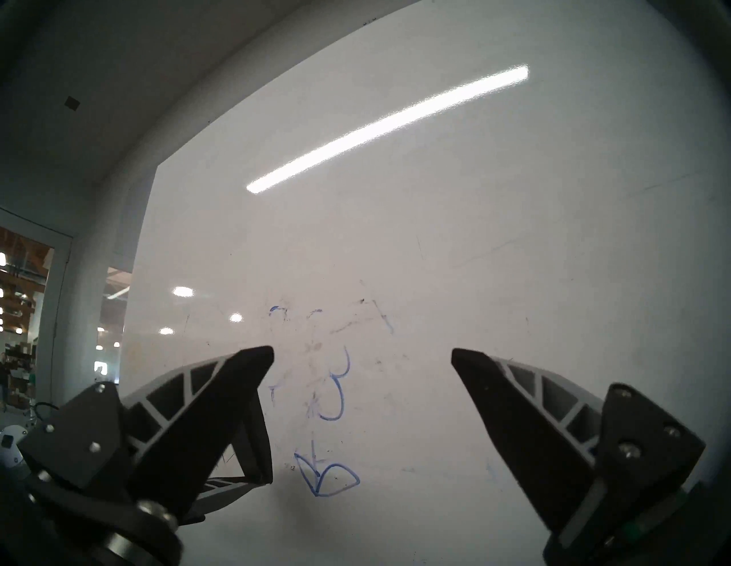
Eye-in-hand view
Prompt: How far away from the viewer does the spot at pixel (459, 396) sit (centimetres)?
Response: About 24 centimetres.

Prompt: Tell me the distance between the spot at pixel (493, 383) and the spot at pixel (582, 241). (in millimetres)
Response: About 223 millimetres.

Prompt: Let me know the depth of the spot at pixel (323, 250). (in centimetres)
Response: About 36 centimetres.

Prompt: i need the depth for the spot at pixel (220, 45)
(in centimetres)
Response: About 145 centimetres.

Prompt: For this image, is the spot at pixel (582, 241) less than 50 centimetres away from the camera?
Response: Yep.

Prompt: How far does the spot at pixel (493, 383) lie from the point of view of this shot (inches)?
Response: About 3 inches.

